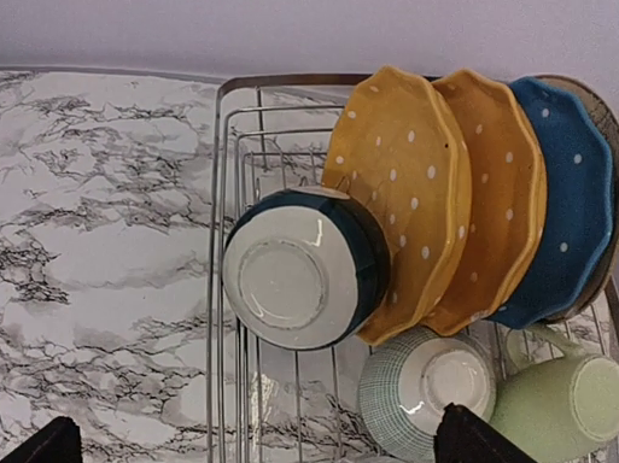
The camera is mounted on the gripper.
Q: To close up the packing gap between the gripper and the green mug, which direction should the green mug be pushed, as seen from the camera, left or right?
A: left
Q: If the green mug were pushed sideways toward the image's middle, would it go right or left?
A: left
